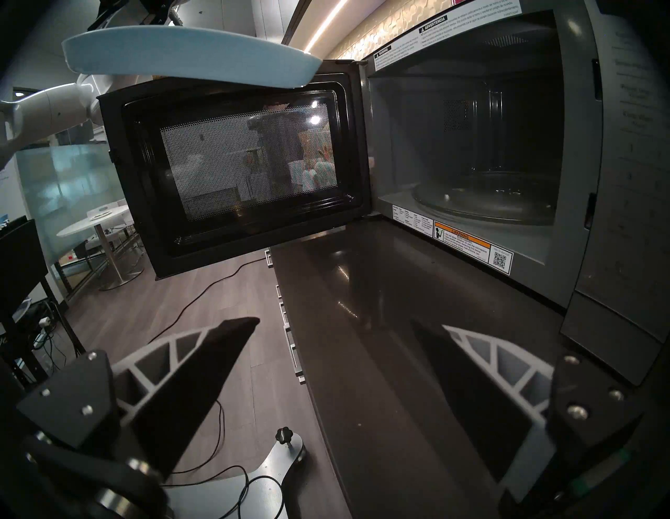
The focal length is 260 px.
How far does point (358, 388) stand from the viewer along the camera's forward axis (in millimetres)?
190

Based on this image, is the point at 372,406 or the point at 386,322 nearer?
the point at 372,406

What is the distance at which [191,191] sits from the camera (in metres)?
0.387

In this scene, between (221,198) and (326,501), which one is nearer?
(221,198)

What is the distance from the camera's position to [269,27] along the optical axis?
2.868 metres

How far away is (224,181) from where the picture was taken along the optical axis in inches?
15.99

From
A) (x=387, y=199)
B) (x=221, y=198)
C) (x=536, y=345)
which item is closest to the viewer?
(x=536, y=345)

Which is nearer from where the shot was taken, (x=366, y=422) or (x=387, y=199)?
(x=366, y=422)

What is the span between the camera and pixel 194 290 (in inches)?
84.16

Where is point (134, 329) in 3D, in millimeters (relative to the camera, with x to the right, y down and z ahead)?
(-1473, 572, 1701)

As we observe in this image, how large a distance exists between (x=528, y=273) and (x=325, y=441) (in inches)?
9.69

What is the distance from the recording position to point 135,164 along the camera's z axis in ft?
1.082

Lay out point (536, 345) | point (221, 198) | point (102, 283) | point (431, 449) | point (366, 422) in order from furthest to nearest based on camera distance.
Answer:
point (102, 283) → point (221, 198) → point (536, 345) → point (366, 422) → point (431, 449)

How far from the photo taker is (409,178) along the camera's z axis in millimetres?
529

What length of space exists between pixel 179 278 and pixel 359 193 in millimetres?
2460

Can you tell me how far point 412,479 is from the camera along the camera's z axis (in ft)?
0.412

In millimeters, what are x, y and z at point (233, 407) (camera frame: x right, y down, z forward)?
(-452, 711, 1088)

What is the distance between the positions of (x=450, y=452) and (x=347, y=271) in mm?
247

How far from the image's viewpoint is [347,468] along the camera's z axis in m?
0.138

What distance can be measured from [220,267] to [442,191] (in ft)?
8.016

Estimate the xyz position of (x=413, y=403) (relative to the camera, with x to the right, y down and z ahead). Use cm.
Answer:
(5.9, 10.8, 17.1)

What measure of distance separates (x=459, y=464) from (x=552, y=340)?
0.472 ft

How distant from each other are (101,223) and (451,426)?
3158 millimetres
